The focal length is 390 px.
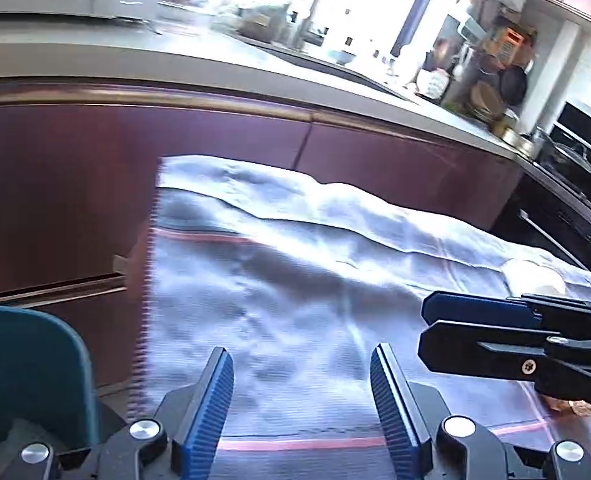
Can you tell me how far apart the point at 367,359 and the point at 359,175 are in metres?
0.697

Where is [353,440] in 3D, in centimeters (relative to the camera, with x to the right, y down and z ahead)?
(3.0, 10.3, 17.6)

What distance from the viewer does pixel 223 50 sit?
583 millimetres

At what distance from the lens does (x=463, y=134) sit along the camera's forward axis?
1.114 meters

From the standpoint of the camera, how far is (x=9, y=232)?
420 millimetres

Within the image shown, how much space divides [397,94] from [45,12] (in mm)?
1139

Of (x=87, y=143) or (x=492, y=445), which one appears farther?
(x=87, y=143)

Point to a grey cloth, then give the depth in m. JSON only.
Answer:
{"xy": [310, 304], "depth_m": 0.256}

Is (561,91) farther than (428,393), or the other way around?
(561,91)

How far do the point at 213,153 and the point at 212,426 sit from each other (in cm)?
53.3

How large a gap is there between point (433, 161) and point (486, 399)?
966 millimetres

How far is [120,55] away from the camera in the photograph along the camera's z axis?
0.392m

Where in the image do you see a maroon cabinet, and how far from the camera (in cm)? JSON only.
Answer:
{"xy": [4, 204], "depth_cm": 39.4}

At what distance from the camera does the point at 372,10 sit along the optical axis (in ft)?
4.919

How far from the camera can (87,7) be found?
46.0 centimetres

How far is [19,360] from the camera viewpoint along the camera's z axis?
223 mm

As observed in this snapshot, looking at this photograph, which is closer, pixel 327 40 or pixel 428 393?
pixel 428 393

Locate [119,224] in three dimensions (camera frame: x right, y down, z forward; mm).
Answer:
(-269, -25, 544)

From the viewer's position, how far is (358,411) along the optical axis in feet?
0.635
